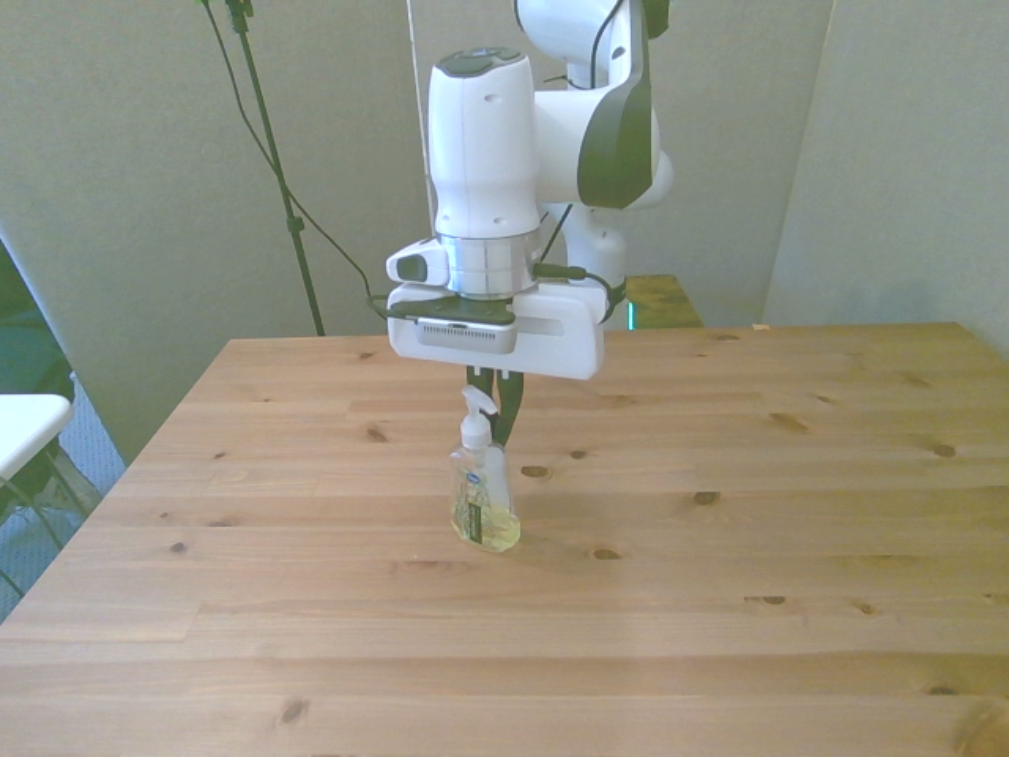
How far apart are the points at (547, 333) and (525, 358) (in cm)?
3.3
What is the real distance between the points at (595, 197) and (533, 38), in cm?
26.0
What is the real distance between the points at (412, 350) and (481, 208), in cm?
16.5
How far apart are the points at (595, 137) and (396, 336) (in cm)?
24.6
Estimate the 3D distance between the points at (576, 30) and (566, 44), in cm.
2.3
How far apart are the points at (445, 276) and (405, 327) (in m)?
0.084
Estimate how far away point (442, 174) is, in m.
0.471
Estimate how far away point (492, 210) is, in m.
0.475
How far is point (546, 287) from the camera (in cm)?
51.8
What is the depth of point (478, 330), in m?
0.546
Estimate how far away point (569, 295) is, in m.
0.504
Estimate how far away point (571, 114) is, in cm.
50.7
